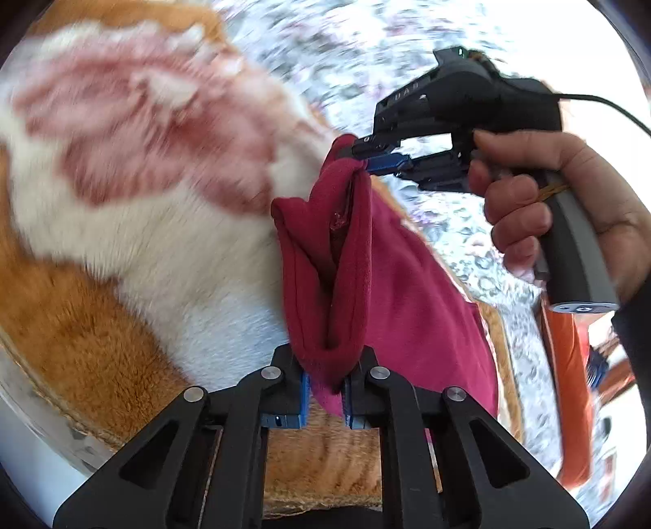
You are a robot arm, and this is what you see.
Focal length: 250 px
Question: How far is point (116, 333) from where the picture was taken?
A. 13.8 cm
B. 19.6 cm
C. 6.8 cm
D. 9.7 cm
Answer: C

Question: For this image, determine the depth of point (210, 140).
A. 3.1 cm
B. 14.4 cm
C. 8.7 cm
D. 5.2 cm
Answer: B

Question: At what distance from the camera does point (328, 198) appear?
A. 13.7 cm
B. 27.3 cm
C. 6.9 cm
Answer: A

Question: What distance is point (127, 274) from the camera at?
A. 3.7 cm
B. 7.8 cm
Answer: B

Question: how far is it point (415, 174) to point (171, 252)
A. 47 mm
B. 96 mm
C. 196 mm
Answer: C

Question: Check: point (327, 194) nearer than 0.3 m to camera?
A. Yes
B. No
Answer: A

